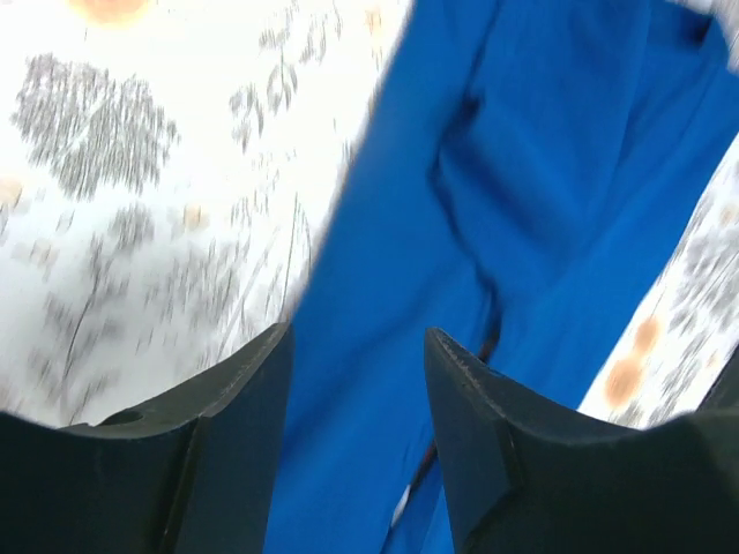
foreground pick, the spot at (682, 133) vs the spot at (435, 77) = spot at (435, 77)
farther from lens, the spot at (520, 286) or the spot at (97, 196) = spot at (520, 286)
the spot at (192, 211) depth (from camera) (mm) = 212
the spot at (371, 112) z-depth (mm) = 234
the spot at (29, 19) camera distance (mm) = 174
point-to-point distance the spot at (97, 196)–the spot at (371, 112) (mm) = 136
